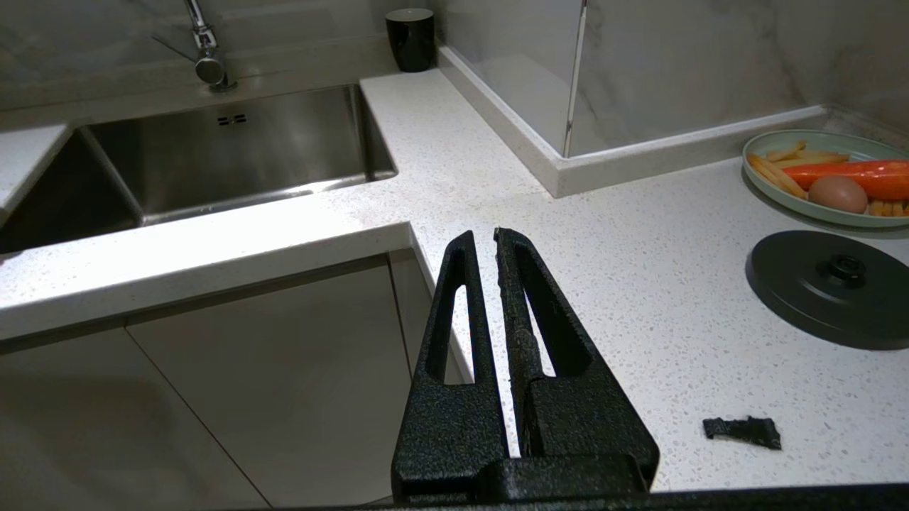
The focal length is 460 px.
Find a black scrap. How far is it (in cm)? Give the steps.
Location: (755, 430)
Opposite edges: (703, 422), (779, 435)
Apparent size = √((779 - 703)² + (435 - 422)²) = 77 px
True size ≈ 5.2 cm
Distance from the camera = focal length · true size / apparent size = 460 · 5.2 / 77 = 31.1 cm
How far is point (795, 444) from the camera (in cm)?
32.6
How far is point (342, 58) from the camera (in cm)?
93.9
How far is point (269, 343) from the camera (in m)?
0.617
